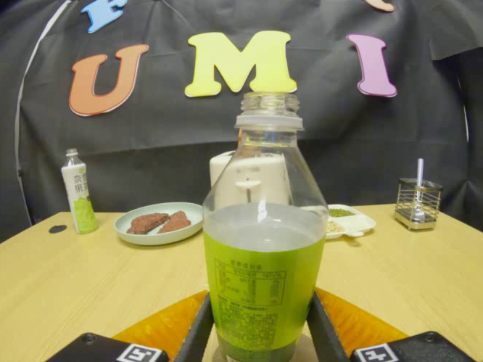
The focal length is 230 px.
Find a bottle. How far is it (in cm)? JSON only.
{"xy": [265, 208], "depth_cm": 8.8}
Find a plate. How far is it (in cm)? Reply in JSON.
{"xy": [151, 239], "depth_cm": 34.0}
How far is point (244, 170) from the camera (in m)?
0.093
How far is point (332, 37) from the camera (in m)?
0.569
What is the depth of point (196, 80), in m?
0.581
